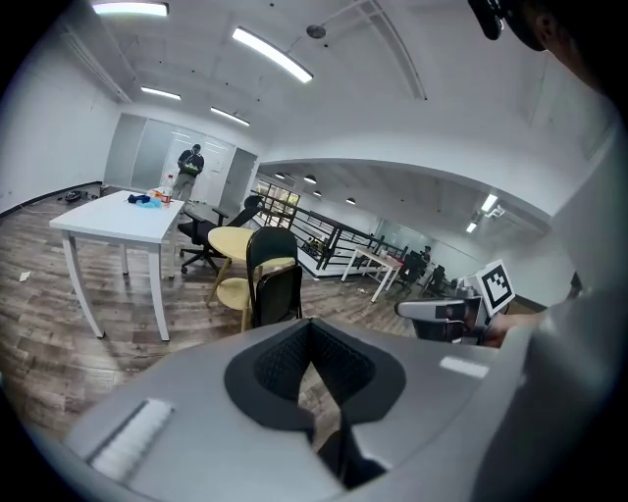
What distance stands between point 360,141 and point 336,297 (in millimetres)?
2641

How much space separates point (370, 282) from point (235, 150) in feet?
19.521

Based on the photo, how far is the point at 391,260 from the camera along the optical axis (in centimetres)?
274.9

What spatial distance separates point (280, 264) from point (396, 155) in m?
2.177

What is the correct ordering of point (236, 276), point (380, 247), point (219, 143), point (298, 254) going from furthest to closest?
point (219, 143) > point (298, 254) > point (380, 247) > point (236, 276)

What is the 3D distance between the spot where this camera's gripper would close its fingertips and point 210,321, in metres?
1.303

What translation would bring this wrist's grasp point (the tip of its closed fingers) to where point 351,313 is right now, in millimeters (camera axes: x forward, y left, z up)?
(1764, -582, -844)

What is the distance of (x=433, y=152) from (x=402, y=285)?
12.295 feet

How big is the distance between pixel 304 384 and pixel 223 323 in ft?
2.562

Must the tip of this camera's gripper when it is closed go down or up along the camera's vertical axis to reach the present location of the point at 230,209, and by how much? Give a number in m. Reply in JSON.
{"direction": "up", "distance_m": 1.527}

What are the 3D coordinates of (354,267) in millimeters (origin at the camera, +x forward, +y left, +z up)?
(3643, -1175, -497)

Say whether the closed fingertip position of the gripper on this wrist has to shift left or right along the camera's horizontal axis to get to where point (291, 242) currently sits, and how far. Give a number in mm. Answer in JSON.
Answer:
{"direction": "left", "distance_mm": 118}

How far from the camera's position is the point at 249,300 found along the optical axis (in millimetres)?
937

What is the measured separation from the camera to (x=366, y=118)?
80.84 inches

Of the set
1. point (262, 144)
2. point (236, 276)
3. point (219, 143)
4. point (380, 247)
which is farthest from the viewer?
point (262, 144)

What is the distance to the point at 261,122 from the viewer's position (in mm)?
4127

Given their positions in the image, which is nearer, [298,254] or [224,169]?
[298,254]

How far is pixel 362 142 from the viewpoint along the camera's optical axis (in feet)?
6.998

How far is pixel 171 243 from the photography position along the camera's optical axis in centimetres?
105.8

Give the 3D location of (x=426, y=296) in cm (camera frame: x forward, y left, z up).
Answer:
(401.3, -391.1, -162.9)

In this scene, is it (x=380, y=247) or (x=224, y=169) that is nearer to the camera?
(x=380, y=247)

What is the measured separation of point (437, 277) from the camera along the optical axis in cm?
380.1

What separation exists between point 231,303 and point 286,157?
422.2 cm

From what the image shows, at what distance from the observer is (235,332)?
3.274ft

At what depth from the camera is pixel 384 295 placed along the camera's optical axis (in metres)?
2.896

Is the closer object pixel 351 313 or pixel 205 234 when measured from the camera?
pixel 205 234

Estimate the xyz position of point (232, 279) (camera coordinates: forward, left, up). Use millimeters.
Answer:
(1187, 664, -281)
